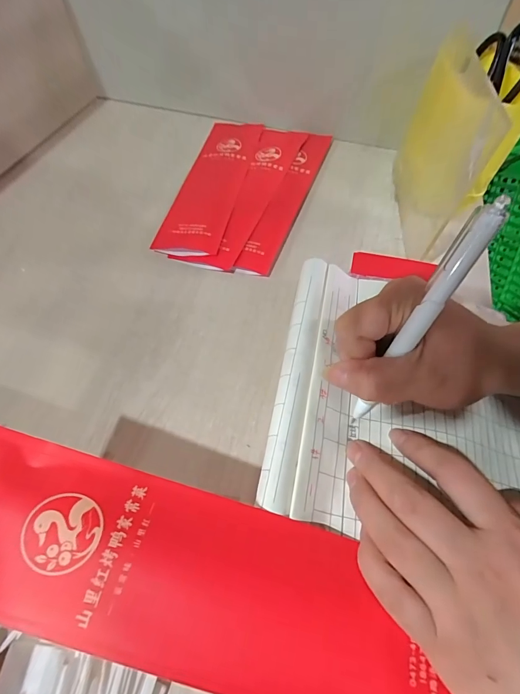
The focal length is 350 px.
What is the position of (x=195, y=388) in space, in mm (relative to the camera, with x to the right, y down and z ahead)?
(-55, 35, 298)

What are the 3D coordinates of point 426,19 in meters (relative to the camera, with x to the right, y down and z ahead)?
(0.189, -0.372, 0.398)

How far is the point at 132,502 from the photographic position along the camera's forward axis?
180 mm

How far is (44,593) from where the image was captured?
0.155 meters

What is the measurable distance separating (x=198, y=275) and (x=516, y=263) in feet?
1.819

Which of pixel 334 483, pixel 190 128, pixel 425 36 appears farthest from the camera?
pixel 190 128

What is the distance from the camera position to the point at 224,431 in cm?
27.9

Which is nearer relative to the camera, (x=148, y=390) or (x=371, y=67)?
(x=148, y=390)

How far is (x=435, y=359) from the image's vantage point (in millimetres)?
189

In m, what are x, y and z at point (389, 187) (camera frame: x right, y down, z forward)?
(0.166, -0.205, 0.449)

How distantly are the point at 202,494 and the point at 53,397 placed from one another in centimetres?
17.9

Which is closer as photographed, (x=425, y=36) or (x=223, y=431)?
(x=223, y=431)

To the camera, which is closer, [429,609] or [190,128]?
[429,609]

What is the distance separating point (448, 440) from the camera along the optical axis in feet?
0.748

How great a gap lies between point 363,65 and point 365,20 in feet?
0.227

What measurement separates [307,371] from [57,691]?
20.7 cm

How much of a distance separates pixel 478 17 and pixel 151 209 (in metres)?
0.450

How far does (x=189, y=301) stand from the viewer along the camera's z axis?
1.155 ft

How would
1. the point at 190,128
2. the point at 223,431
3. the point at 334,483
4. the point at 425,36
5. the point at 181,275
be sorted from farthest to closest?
1. the point at 190,128
2. the point at 425,36
3. the point at 181,275
4. the point at 223,431
5. the point at 334,483

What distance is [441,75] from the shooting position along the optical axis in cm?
35.2

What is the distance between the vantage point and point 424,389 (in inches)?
7.44

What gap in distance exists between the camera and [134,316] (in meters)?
0.337

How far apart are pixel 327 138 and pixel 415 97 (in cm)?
11.6
